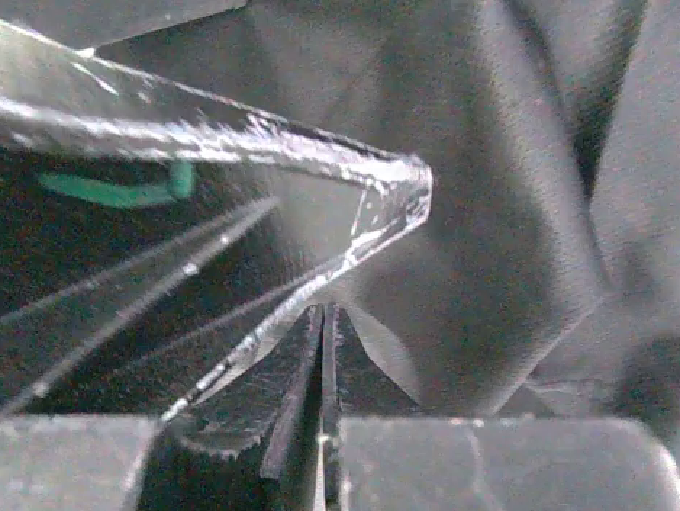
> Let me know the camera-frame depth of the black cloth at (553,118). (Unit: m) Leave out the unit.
0.134
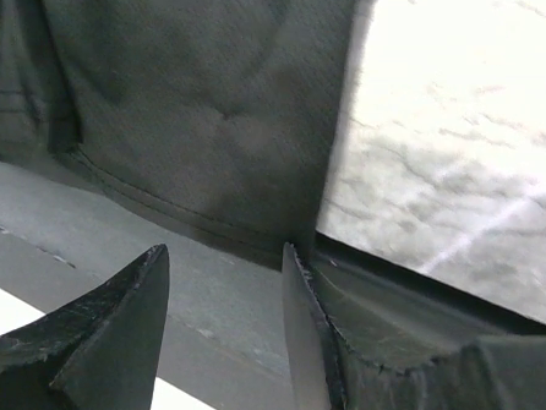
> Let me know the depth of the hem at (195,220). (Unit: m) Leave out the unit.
0.155
